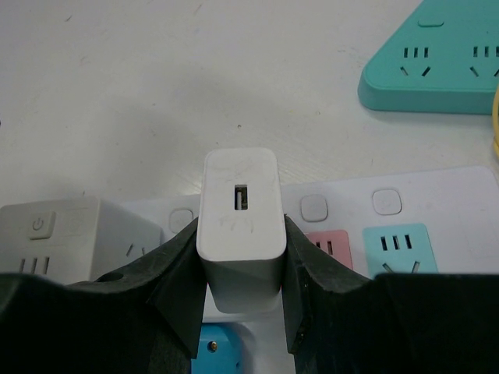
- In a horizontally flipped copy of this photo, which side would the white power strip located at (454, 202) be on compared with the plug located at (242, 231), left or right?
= left
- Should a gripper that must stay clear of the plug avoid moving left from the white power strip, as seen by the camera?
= yes
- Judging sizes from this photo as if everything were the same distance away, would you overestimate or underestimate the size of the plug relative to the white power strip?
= overestimate
